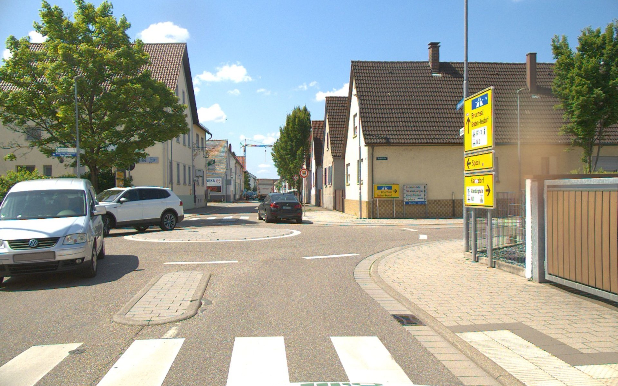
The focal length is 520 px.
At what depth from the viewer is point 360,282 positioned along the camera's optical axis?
29.0ft

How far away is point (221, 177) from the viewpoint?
77909 millimetres

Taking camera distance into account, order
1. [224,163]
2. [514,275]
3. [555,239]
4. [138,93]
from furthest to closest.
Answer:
1. [224,163]
2. [138,93]
3. [514,275]
4. [555,239]

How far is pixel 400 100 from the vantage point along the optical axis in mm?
29795

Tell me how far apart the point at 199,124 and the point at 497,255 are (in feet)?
150

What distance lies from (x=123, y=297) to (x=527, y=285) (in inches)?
242

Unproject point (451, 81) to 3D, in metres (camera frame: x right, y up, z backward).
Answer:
(8.20, 6.19, -31.05)

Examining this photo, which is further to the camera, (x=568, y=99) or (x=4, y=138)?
(x=4, y=138)

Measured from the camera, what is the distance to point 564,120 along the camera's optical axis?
26.5 metres

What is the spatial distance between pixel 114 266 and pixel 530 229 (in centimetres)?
816

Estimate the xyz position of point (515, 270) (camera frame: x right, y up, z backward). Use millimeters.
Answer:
(3608, -1370, -9288)

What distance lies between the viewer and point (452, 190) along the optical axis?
28.1 metres

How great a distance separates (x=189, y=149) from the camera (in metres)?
48.9

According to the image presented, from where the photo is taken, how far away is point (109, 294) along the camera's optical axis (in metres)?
7.82

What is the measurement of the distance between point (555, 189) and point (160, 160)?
35.1 m

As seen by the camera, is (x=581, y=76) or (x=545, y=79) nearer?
(x=581, y=76)

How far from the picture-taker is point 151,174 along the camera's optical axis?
1559 inches

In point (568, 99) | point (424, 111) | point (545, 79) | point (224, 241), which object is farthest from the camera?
point (545, 79)

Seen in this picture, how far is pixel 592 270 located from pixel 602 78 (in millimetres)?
22151

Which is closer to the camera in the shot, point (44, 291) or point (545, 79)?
point (44, 291)

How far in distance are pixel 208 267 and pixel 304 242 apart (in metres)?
5.17

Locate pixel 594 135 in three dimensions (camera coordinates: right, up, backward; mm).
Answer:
(15714, 2918, -29086)

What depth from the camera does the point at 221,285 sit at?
8.42 meters
